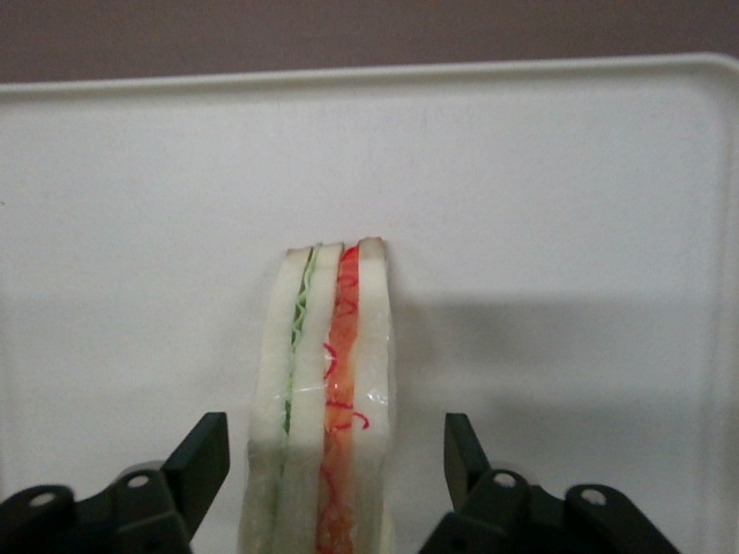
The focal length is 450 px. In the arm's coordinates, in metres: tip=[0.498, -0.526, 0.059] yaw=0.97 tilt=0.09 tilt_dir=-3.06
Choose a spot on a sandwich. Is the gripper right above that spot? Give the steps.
Sandwich: pixel (329, 391)
Going straight down, the gripper lands at: (339, 426)
Offset right in the picture ≈ -0.001 m
Offset up in the picture ≈ 0.017 m
Picture right, in the arm's axes = (cos(yaw), sin(yaw)) = (cos(0.97), sin(0.97)) = (0.565, 0.825)
Picture up, in the arm's axes = (-sin(yaw), cos(yaw)) = (-0.825, 0.565)
Move = offset right · picture right + offset up · picture up = -0.001 · (0.565, 0.825) + 0.017 · (-0.825, 0.565) = (-0.015, 0.009) m
Goal = tip + move = (0.498, -0.526) + (-0.015, 0.009) = (0.483, -0.517) m
Distance to move = √((-0.015)² + 0.009²) = 0.017 m
Lined up (within 0.02 m)? 0.017 < 0.02, so yes
